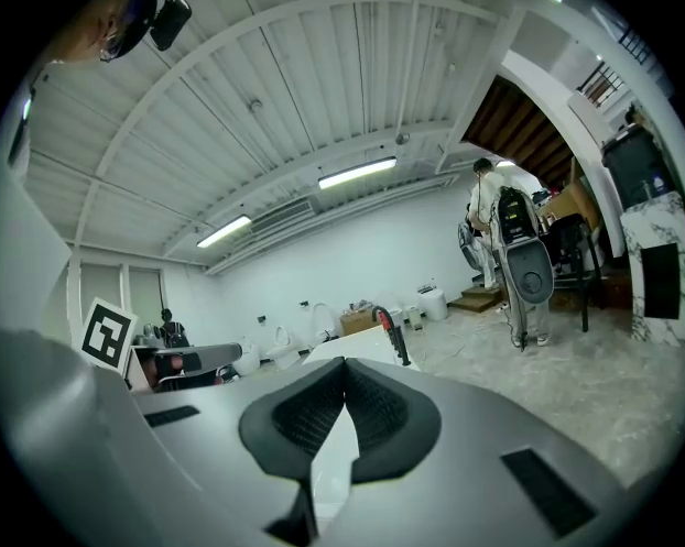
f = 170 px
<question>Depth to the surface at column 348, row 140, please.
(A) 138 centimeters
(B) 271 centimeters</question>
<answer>B</answer>
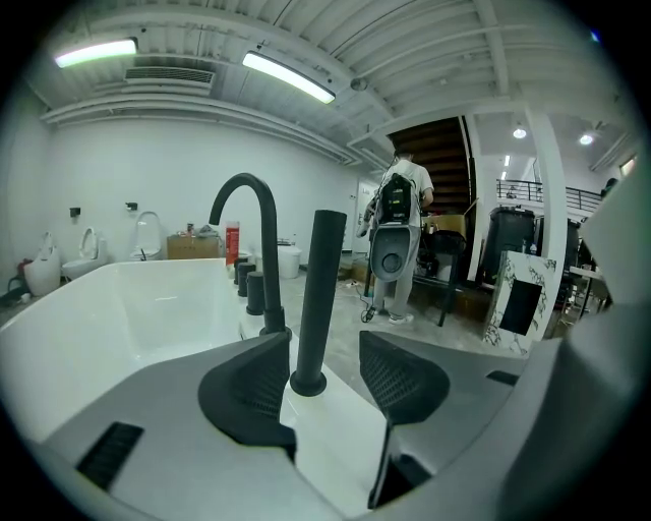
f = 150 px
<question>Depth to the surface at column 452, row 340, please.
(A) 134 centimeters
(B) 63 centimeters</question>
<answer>A</answer>
